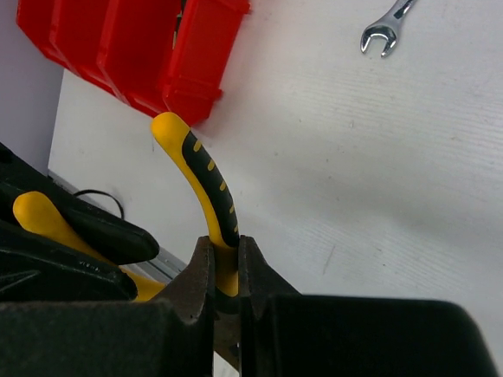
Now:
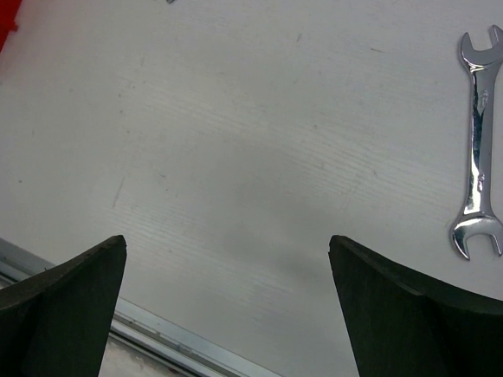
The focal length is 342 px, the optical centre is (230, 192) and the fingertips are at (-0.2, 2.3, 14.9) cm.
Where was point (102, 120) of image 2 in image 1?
[309, 185]
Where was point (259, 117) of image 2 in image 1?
out of view
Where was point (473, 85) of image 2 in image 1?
out of view
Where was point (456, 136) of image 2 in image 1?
out of view
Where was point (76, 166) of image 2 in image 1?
[283, 229]
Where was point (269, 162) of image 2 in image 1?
out of view
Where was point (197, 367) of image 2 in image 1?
out of view
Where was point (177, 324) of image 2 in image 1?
out of view
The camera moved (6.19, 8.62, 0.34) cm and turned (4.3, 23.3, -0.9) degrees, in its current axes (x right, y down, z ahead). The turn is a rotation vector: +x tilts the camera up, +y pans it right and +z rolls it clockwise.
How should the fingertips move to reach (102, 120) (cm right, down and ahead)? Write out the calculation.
In image 1: (309, 185)
Lens distortion: small
With the camera's turn undone = (309, 185) rotated by (-4.3, -23.3, 0.9) degrees = (168, 211)
Parallax in y = 211 - 120 = 91 px
Pixels from centre = 211 - 192 = 19 px
Depth = (focal length * move down - pixels from centre * move ahead) / parallax = (342 * 8.62 - 19 * 0.34) / 91 = (2948.04 - 6.46) / 91 = 2941.58 / 91 = 32.3 cm
Right of the camera = (x - centre x) * depth / focal length = (102 - 230) * 32.3 / 342 = -12.1 cm
Down from the camera = (y - centre y) * depth / focal length = (120 - 192) * 32.3 / 342 = -6.8 cm
From the fingertips = (right, down, depth) - fingertips = (-12.1, -6.8, 32.3) - (-0.2, 2.3, 14.9) = (-11.9, -9.1, 17.4) cm
Between the fingers? no
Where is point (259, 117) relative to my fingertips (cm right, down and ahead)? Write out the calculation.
In image 1: out of view, so can't triangulate
Depth by eye: about 28.7 cm
Right of the camera = (x - centre x) * depth / focal length = (259 - 230) * 28.7 / 342 = 2.4 cm
Down from the camera = (y - centre y) * depth / focal length = (117 - 192) * 28.7 / 342 = -6.3 cm
From the fingertips = (right, down, depth) - fingertips = (2.4, -6.3, 28.7) - (-0.2, 2.3, 14.9) = (2.6, -8.6, 13.8) cm
Between the fingers? no
